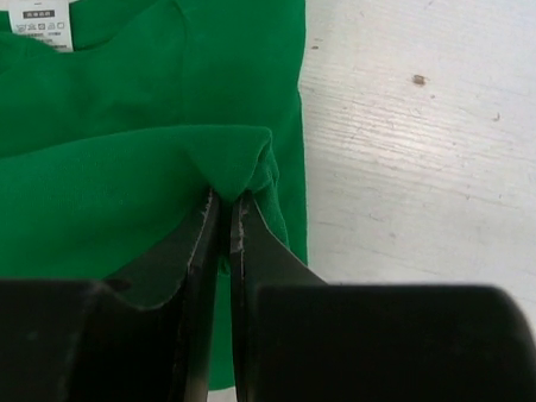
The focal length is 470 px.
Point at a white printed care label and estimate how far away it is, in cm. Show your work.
Pixel: (42, 18)
Edge pixels: (12, 28), (69, 23)
Span in pixels = sqrt((69 - 12)^2 + (28 - 23)^2) = 57 px
True span: about 3.1 cm
Depth = focal length * true span / span in pixels = 470 * 3.1 / 57 = 25.6 cm
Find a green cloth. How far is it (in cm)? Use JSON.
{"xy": [35, 161], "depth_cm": 15.9}
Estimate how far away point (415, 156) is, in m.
0.24
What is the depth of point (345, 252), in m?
0.25
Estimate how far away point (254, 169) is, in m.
0.14
